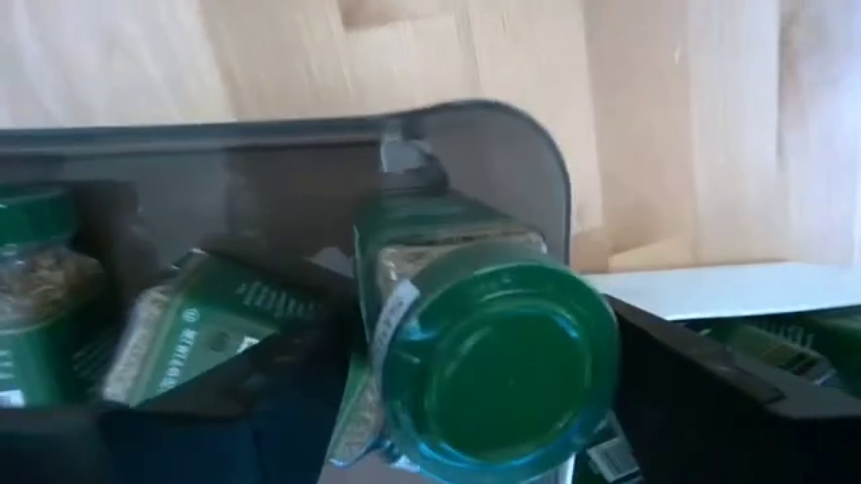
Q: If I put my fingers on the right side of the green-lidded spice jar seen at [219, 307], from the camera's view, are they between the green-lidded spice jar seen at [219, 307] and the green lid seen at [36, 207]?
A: No
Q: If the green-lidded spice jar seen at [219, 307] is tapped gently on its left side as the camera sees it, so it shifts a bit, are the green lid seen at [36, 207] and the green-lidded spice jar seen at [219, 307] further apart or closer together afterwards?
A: Further apart
